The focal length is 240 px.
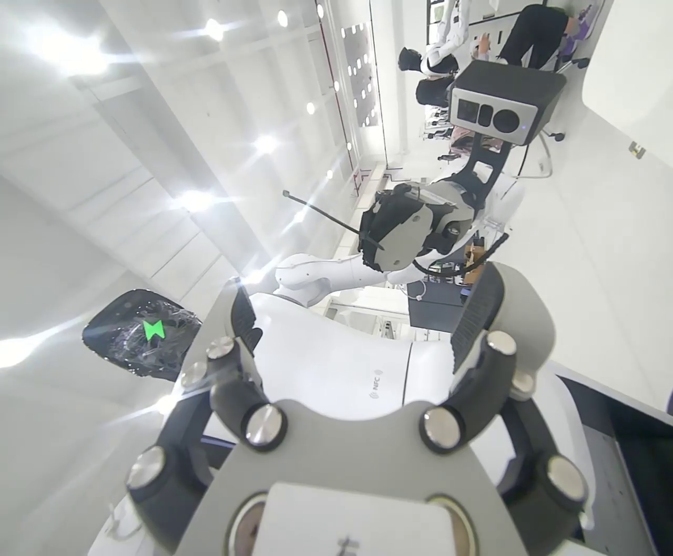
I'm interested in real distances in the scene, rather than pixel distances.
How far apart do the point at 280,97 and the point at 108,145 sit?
3104 millimetres

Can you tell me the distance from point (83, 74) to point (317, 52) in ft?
14.518

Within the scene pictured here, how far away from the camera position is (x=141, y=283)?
389.7 cm

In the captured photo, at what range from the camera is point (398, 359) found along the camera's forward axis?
36.2cm

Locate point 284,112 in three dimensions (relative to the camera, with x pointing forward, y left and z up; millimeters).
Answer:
(5048, 1562, 3194)

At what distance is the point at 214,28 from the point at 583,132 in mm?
5265

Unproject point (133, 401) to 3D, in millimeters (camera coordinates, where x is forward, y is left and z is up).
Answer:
(3384, 3224, -2037)

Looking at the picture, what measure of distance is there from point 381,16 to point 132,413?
27.898 ft

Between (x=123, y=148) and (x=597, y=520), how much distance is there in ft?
16.698

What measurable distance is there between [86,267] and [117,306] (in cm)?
438.9

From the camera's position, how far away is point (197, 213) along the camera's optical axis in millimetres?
4173

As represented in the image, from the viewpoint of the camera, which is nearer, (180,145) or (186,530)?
(186,530)

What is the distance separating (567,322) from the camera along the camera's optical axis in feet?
5.509

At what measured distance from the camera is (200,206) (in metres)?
4.192

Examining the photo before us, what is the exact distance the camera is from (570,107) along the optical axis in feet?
6.167

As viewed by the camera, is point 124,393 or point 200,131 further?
point 200,131

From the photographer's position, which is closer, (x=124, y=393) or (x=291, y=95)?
(x=124, y=393)

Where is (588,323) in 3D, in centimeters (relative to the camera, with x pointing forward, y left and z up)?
(146.3, -144.4, -39.1)

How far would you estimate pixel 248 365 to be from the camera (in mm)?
78

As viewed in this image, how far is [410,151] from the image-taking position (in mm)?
6742

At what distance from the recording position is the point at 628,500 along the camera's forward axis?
39.1 cm

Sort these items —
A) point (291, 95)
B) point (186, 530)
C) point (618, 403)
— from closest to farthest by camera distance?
point (186, 530) → point (618, 403) → point (291, 95)

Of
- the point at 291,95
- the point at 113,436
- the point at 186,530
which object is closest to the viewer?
the point at 186,530
